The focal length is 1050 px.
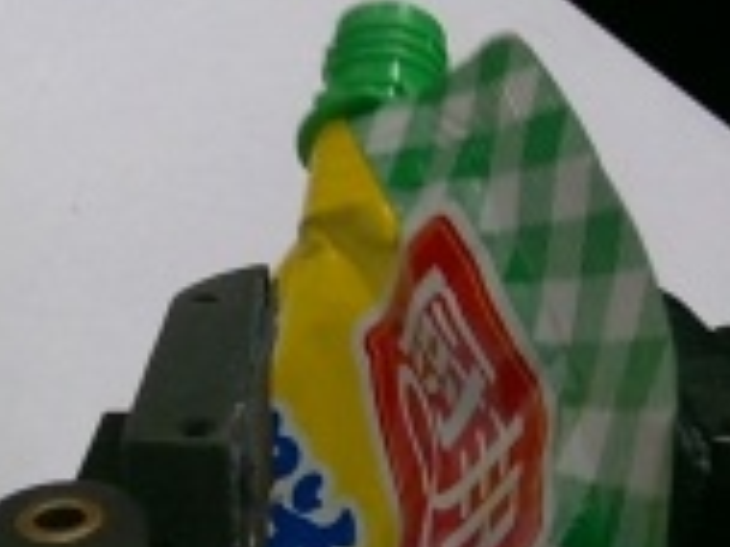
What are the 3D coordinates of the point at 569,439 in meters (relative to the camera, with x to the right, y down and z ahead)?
(0.014, 0.012, 0.072)

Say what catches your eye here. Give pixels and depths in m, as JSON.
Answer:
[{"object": "green screw cap", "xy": [381, 50], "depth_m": 0.125}]

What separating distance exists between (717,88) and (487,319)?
0.850 m

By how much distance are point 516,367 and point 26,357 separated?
0.220m

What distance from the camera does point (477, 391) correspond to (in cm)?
10.2

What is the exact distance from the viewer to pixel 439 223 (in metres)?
0.112

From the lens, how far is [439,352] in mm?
109

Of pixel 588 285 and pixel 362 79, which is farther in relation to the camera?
pixel 362 79

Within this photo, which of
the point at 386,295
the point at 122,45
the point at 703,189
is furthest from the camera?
the point at 703,189

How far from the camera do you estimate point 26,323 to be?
0.966 ft

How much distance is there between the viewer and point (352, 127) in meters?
0.117

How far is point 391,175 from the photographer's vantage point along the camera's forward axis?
11.2 cm

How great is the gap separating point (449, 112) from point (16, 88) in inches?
11.14

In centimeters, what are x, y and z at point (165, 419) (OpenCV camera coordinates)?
(-1.6, 1.1, 8.0)

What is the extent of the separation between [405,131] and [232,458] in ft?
0.160

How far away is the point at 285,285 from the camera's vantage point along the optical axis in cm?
11.7

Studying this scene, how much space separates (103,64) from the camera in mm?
377

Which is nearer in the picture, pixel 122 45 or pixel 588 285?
pixel 588 285
